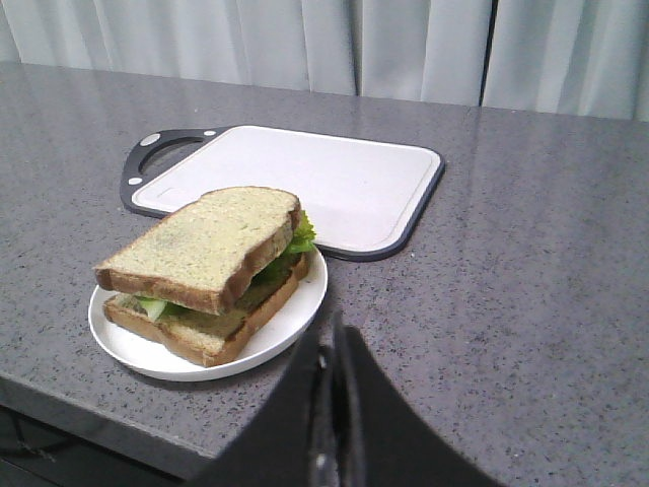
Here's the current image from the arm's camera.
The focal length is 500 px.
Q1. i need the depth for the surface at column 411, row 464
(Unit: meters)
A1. 0.065 meters

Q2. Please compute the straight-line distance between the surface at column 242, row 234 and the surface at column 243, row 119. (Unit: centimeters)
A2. 42.2 centimeters

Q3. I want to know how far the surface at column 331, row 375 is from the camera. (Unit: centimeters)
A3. 9.4 centimeters

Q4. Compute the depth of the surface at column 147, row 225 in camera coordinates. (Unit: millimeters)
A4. 513 millimeters

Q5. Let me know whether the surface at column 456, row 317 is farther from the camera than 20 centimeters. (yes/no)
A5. yes

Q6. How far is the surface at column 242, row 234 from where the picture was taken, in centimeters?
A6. 36.9 centimeters

